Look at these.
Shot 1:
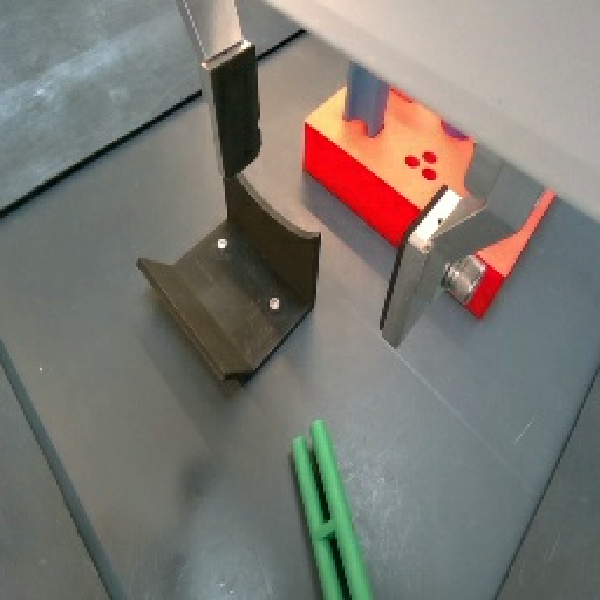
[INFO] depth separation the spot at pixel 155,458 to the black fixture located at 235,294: 6.0 cm
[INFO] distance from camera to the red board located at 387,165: 36.0 cm
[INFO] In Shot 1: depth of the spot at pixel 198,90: 48.6 cm
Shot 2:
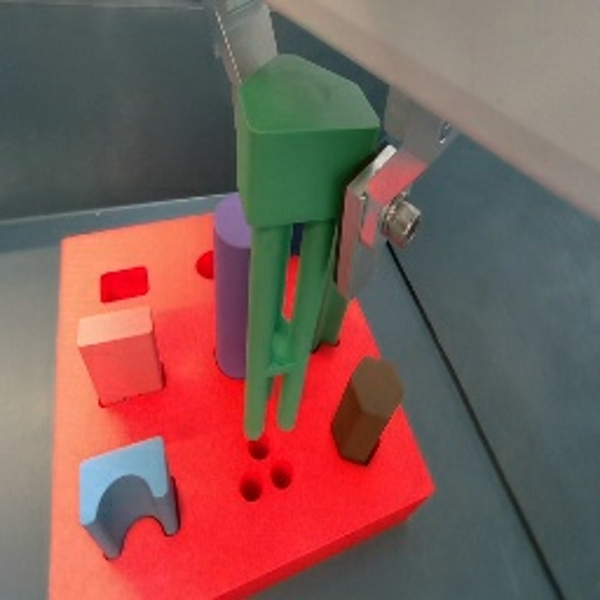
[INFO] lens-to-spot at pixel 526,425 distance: 30.2 cm
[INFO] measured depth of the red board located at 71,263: 29.0 cm
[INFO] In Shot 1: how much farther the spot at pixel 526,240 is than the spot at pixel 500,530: 5.8 cm
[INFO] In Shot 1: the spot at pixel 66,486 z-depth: 26.9 cm
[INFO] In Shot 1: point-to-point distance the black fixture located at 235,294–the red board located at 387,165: 17.7 cm
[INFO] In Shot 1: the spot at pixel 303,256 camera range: 30.6 cm
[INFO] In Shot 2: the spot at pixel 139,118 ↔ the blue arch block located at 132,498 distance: 28.8 cm
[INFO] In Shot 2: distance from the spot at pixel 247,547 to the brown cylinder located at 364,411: 9.1 cm
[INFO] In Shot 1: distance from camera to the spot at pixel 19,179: 38.9 cm
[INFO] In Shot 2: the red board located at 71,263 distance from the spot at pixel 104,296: 3.2 cm
